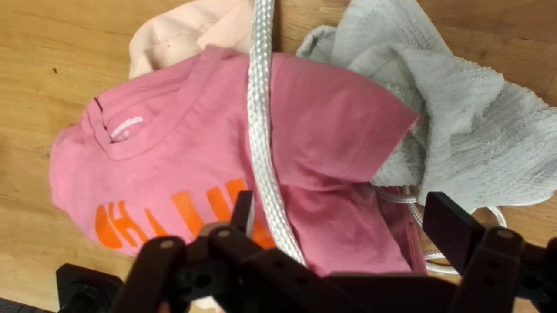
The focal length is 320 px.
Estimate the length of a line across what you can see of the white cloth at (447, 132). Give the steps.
Real span ≈ 18.3 cm
Opposite edges: (313, 30), (539, 202)
Span in pixels = √((539 - 313)² + (202 - 30)²) = 284 px
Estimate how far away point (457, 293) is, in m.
0.078
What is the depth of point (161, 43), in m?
0.236
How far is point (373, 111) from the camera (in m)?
0.168
